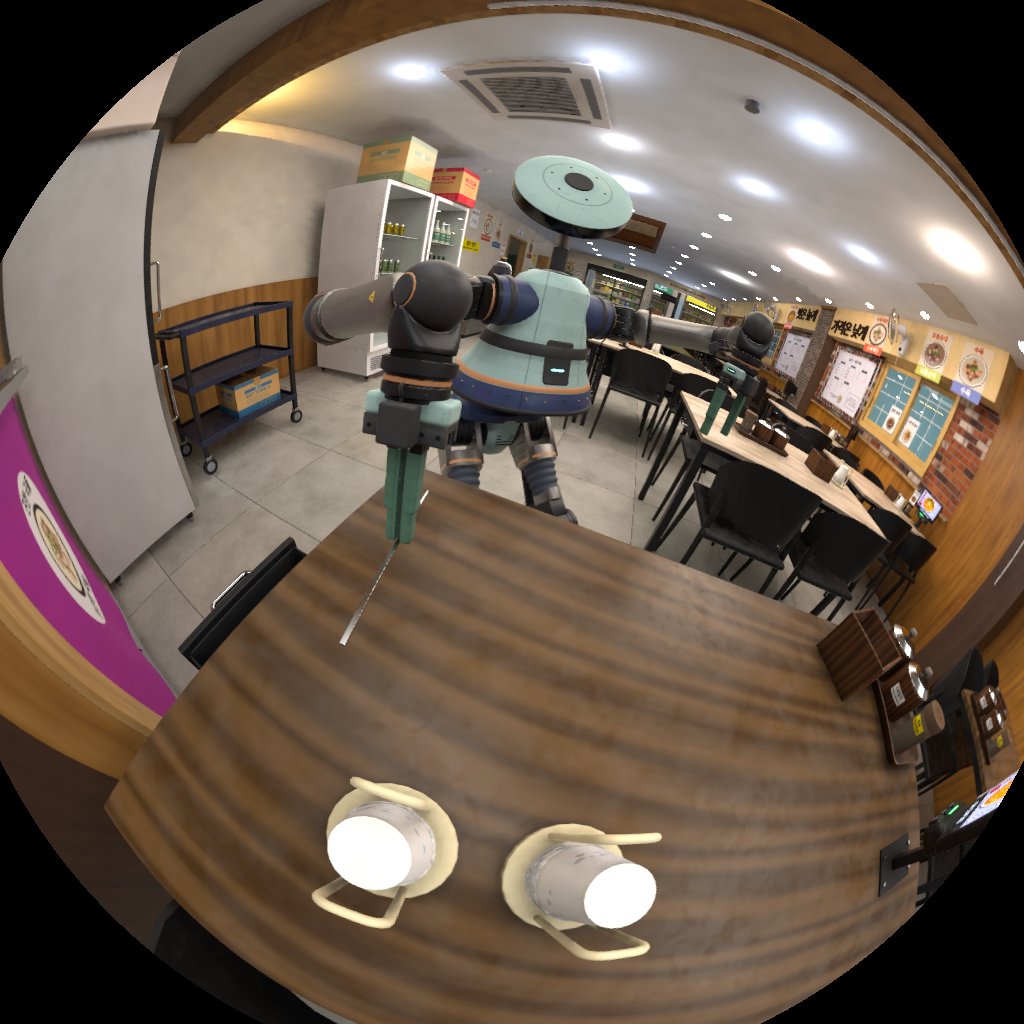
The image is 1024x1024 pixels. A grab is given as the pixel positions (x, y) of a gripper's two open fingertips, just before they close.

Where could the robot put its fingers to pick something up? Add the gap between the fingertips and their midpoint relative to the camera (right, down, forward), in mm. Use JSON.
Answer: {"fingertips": [[543, 941], [659, 883]], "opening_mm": 86, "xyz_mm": [59, 254, 100]}

